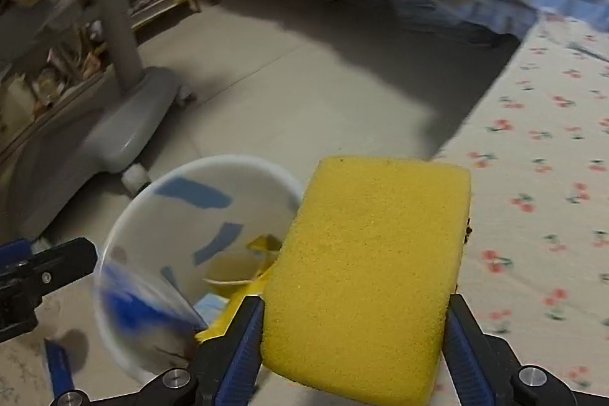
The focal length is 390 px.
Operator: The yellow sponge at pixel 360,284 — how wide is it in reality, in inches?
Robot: The yellow sponge at pixel 360,284: about 2.3 in.
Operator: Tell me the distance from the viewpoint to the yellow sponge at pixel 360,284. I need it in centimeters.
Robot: I'd say 11.7 cm.
